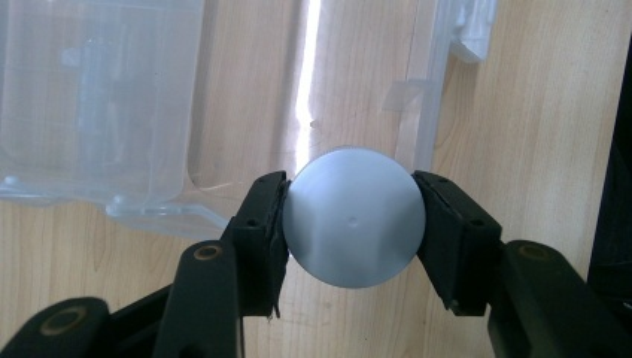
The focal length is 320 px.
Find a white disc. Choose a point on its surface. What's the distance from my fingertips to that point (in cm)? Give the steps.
Where the fingertips would meet: pixel (343, 200), depth ≈ 11.4 cm
White disc: pixel (354, 211), depth ≈ 8.7 cm
Forward = object depth - fingertip depth = 8.7 - 11.4 = -2.7 cm
Right of the fingertips ≈ 0.1 cm
Down from the fingertips ≈ 0.1 cm
Distance = √(forward² + right² + down²) = √((-2.7)² + 0.1² + 0.1²) = 2.7 cm
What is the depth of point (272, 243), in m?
0.078
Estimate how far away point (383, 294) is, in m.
0.268
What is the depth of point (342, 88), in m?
0.260
